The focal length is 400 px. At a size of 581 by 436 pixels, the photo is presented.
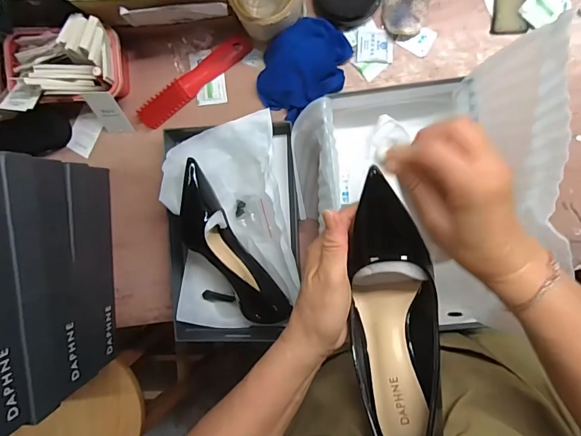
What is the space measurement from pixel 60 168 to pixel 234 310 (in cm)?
30.3

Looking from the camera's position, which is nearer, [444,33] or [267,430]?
[267,430]

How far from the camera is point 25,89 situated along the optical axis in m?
0.572

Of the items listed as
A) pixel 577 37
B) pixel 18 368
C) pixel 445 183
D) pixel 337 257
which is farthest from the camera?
pixel 577 37

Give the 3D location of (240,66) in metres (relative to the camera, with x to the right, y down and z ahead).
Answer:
(-0.072, -0.219, 0.585)

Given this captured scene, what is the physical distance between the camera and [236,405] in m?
0.337

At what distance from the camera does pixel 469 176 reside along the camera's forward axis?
0.258 metres

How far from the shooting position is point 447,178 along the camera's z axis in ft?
0.873

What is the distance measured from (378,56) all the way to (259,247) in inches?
12.33

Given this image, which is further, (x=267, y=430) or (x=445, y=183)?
(x=267, y=430)

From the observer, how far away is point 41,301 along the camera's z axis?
1.549 ft

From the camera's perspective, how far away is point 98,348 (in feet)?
1.916

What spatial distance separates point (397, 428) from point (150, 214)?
1.568 ft

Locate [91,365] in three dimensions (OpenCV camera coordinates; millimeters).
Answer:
(-274, 203, 564)

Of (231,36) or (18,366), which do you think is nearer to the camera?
(18,366)

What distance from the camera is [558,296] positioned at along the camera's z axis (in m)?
0.283

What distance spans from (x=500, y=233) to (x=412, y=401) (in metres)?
0.158

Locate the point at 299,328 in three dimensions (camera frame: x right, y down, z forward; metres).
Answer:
(0.007, 0.090, 0.330)

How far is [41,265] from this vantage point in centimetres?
47.1

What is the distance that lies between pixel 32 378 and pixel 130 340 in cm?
41.3

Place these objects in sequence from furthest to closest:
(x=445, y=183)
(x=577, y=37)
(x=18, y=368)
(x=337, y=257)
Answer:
1. (x=577, y=37)
2. (x=18, y=368)
3. (x=337, y=257)
4. (x=445, y=183)

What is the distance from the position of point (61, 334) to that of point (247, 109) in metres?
0.382

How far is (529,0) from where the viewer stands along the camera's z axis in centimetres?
51.4
